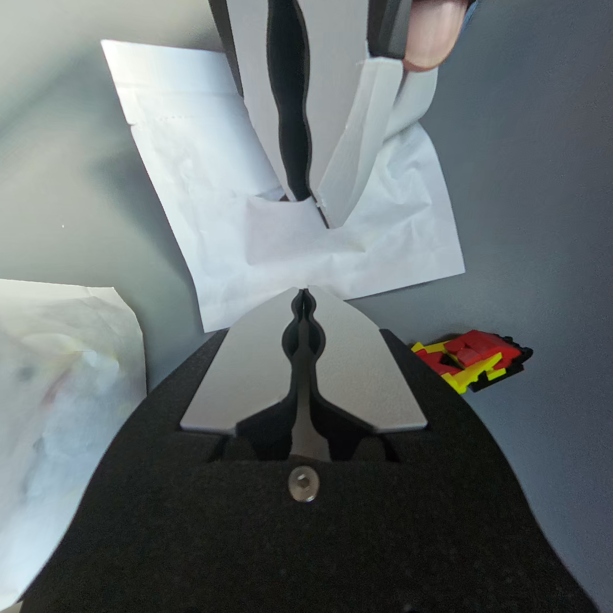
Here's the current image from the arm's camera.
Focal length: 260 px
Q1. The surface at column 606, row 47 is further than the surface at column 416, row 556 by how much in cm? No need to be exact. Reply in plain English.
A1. 10 cm, approximately.

